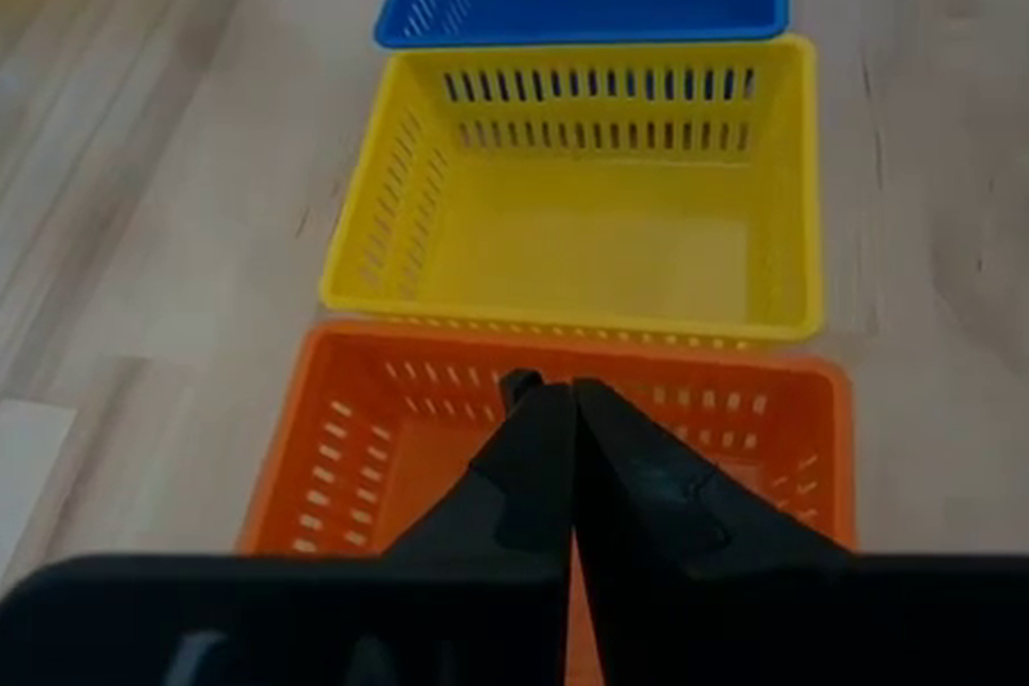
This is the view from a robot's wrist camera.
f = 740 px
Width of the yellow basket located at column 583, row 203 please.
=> 15.1 centimetres.
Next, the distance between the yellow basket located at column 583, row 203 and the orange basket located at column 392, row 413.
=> 11.5 centimetres.
